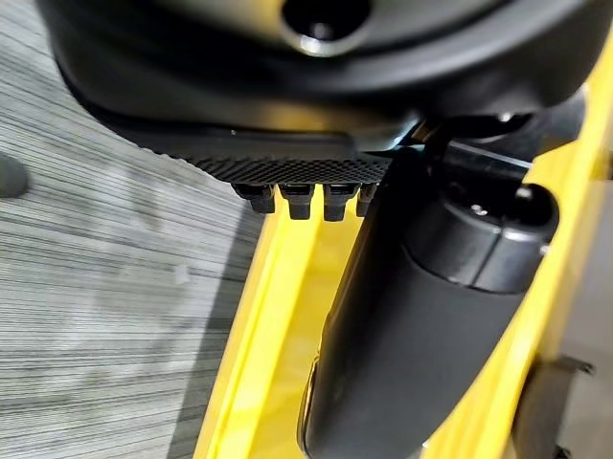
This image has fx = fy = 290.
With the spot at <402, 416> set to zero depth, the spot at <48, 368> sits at 448 mm.
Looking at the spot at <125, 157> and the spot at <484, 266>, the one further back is the spot at <125, 157>.
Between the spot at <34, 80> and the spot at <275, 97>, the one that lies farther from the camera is the spot at <34, 80>.
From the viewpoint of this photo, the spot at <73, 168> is 479 mm away.
